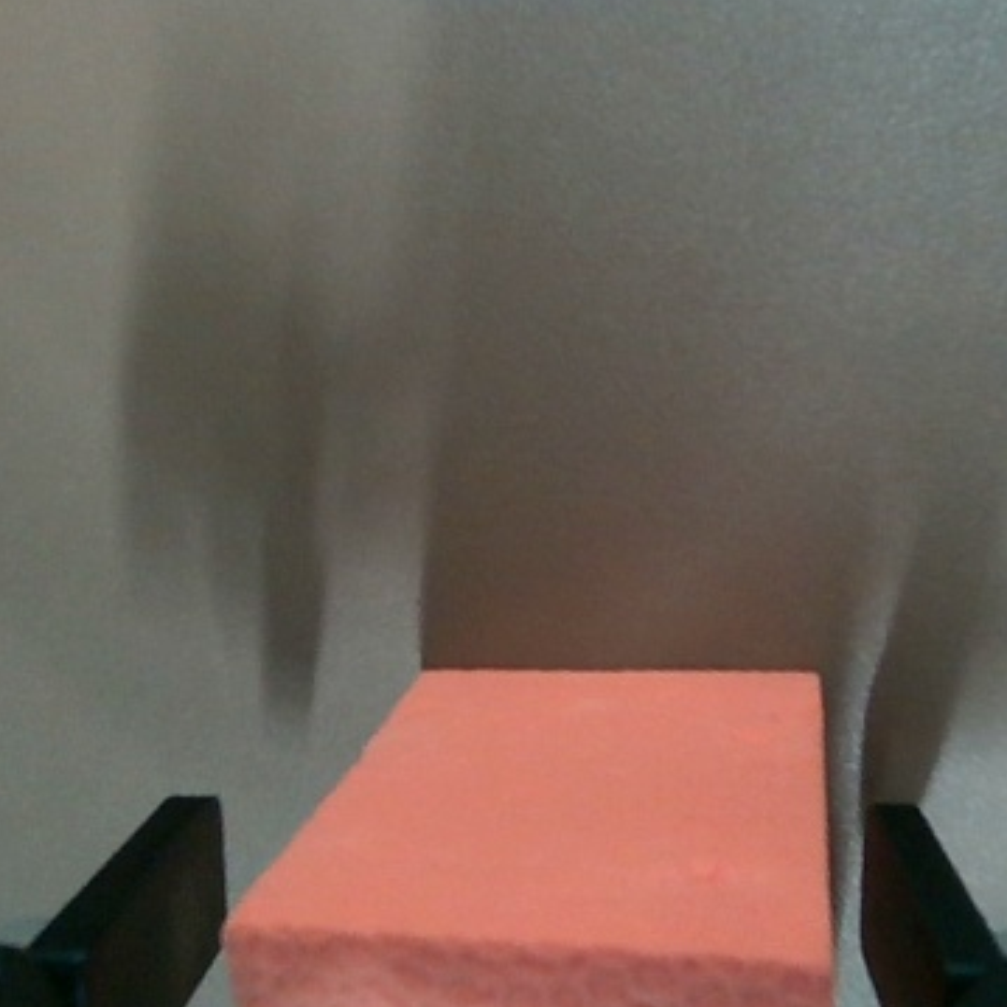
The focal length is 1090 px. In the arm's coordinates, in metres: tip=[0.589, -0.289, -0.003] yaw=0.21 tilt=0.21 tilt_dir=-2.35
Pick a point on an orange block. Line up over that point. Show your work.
Orange block: pixel (553, 890)
Where the gripper would land: (551, 848)
Gap right in the picture ≈ 0.013 m
Gap up in the picture ≈ 0.029 m, after correcting for the viewing angle (in raw pixels, the point is below the landing spot)
Picture right, in the arm's axes = (cos(yaw), sin(yaw)) = (cos(0.21), sin(0.21)) = (0.978, 0.208)
Picture up, in the arm's axes = (-sin(yaw), cos(yaw)) = (-0.208, 0.978)
Move = gap right * picture right + gap up * picture up = 0.013 * (0.978, 0.208) + 0.029 * (-0.208, 0.978) = (0.007, 0.031) m
New position = tip + move = (0.589, -0.289) + (0.007, 0.031) = (0.596, -0.258) m
Distance to move = sqrt(0.007^2 + 0.031^2) = 0.032 m
Lined up before the move (within 0.02 m)? 0.032 >= 0.02, so no
